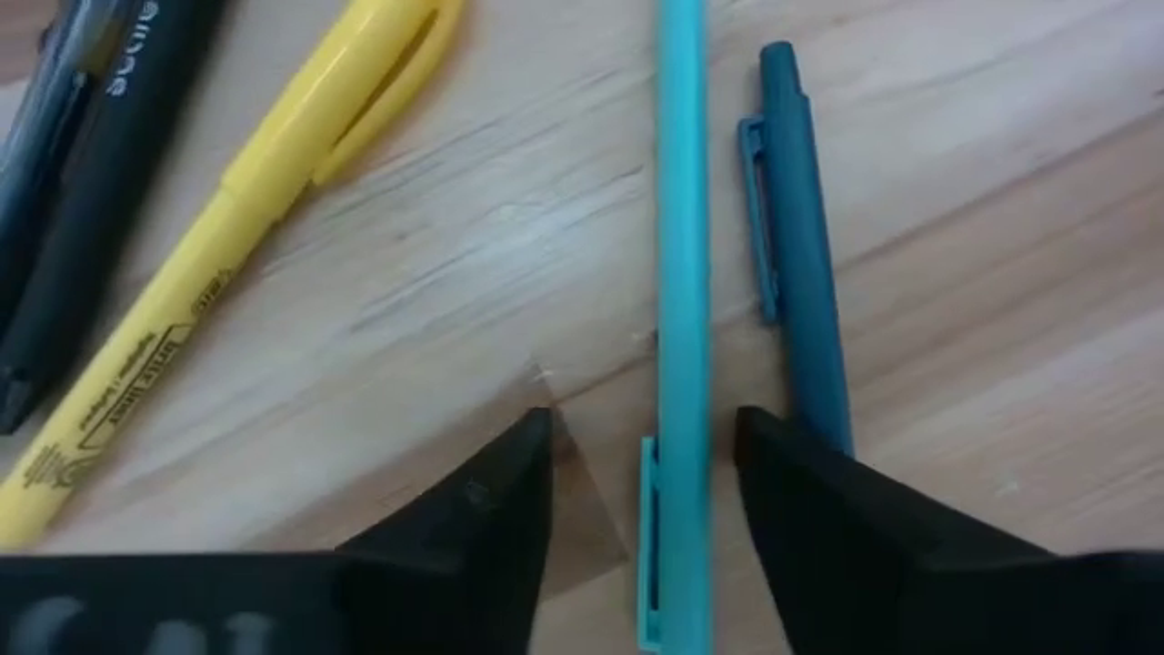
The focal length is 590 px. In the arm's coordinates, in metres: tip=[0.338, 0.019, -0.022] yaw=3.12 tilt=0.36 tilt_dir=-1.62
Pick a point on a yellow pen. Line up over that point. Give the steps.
Yellow pen: at (273, 201)
Going straight down, the gripper lands at: (642, 435)
Error right in the image ≈ -0.061 m
Error up in the image ≈ 0.041 m
Image right, in the arm's axes = (cos(yaw), sin(yaw)) = (cos(3.12), sin(3.12)) = (-1.000, 0.022)
Image up, in the arm's axes = (-sin(yaw), cos(yaw)) = (-0.022, -1.000)
Move = error right × image right + error up × image up = -0.061 × (-1.000, 0.022) + 0.041 × (-0.022, -1.000) = (0.060, -0.042) m
Target = tip + move = (0.338, 0.019) + (0.060, -0.042) = (0.398, -0.023) m
Length of the move = √(0.060² + (-0.042)²) = 0.073 m
Lined up already (within 0.02 m)? 0.073 ≥ 0.02, so no
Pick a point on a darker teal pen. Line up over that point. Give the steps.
Darker teal pen: at (799, 255)
Going straight down, the gripper lands at: (642, 435)
Error right in the image ≈ 0.022 m
Error up in the image ≈ 0.030 m
Image right, in the arm's axes = (cos(yaw), sin(yaw)) = (cos(3.12), sin(3.12)) = (-1.000, 0.022)
Image up, in the arm's axes = (-sin(yaw), cos(yaw)) = (-0.022, -1.000)
Move = error right × image right + error up × image up = 0.022 × (-1.000, 0.022) + 0.030 × (-0.022, -1.000) = (-0.023, -0.030) m
Target = tip + move = (0.338, 0.019) + (-0.023, -0.030) = (0.315, -0.011) m
Length of the move = √((-0.023)² + (-0.030)²) = 0.038 m
Lined up already (within 0.02 m)? 0.038 ≥ 0.02, so no
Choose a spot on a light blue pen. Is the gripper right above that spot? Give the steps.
Light blue pen: at (679, 273)
Going straight down, the gripper lands at: (642, 435)
Error right in the image ≈ 0.004 m
Error up in the image ≈ 0.028 m
Image right, in the arm's axes = (cos(yaw), sin(yaw)) = (cos(3.12), sin(3.12)) = (-1.000, 0.022)
Image up, in the arm's axes = (-sin(yaw), cos(yaw)) = (-0.022, -1.000)
Move = error right × image right + error up × image up = 0.004 × (-1.000, 0.022) + 0.028 × (-0.022, -1.000) = (-0.005, -0.028) m
Target = tip + move = (0.338, 0.019) + (-0.005, -0.028) = (0.333, -0.009) m
Length of the move = √((-0.005)² + (-0.028)²) = 0.028 m
Lined up (within 0.02 m)? 0.028 ≥ 0.02, so no
